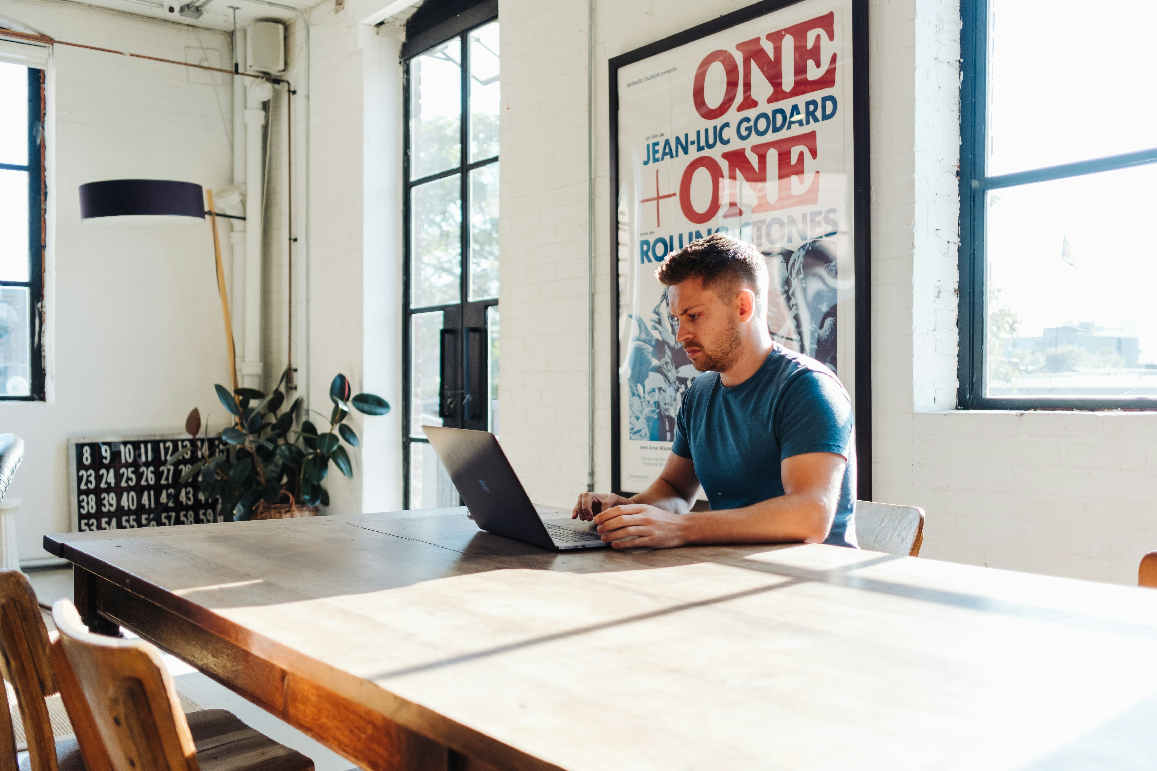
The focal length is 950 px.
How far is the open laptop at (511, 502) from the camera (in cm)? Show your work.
Endpoints: (423, 426), (607, 546)
True size: about 44.0 cm
Size in the image = sqrt((607 - 423)^2 + (546 - 426)^2) = 220 px
Distance from the camera = focal length * true size / size in the image = 950 * 44.0 / 220 = 190.0 cm
